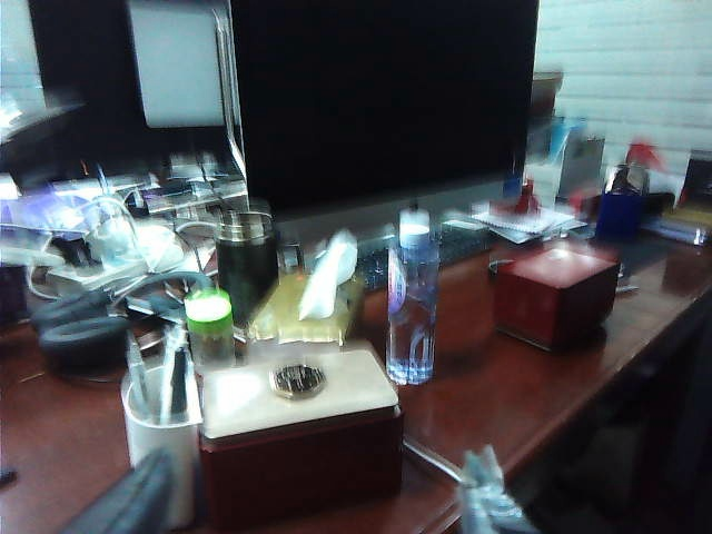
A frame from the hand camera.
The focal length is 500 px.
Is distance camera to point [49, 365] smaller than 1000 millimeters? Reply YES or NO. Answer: YES
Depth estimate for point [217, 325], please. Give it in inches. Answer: 22.6 inches
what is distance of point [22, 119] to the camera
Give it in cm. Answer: 71.9 centimeters
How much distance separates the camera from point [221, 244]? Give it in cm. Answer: 66.6 centimeters
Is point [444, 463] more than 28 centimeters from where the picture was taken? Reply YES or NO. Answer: YES
